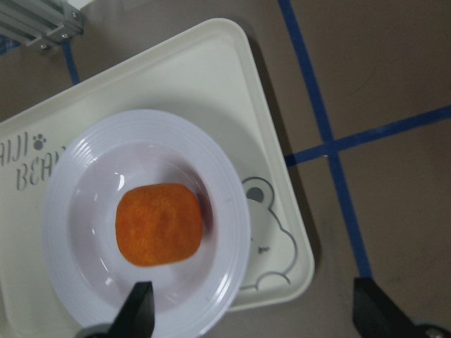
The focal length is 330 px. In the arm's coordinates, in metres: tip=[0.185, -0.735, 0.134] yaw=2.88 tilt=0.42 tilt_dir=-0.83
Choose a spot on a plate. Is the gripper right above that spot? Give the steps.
Plate: pixel (135, 148)
Spot straight below the gripper: (297, 249)
Offset right in the picture ≈ -0.146 m
Offset up in the picture ≈ 0.098 m
Picture right, in the arm's axes = (cos(yaw), sin(yaw)) = (cos(2.88), sin(2.88)) = (-0.966, 0.259)
Picture up, in the arm's axes = (-sin(yaw), cos(yaw)) = (-0.259, -0.966)
Move = offset right * picture right + offset up * picture up = -0.146 * (-0.966, 0.259) + 0.098 * (-0.259, -0.966) = (0.116, -0.132) m
Target = tip + move = (0.185, -0.735) + (0.116, -0.132) = (0.301, -0.867) m
Length of the move = sqrt(0.116^2 + (-0.132)^2) = 0.176 m
Lined up (within 0.02 m)? 0.176 >= 0.02, so no
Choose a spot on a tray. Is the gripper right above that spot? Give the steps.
Tray: pixel (199, 75)
Spot straight below the gripper: (297, 249)
Offset right in the picture ≈ -0.085 m
Offset up in the picture ≈ 0.168 m
Picture right, in the arm's axes = (cos(yaw), sin(yaw)) = (cos(2.88), sin(2.88)) = (-0.966, 0.259)
Picture up, in the arm's axes = (-sin(yaw), cos(yaw)) = (-0.259, -0.966)
Move = offset right * picture right + offset up * picture up = -0.085 * (-0.966, 0.259) + 0.168 * (-0.259, -0.966) = (0.039, -0.184) m
Target = tip + move = (0.185, -0.735) + (0.039, -0.184) = (0.224, -0.919) m
Length of the move = sqrt(0.039^2 + (-0.184)^2) = 0.188 m
Lined up (within 0.02 m)? 0.188 >= 0.02, so no
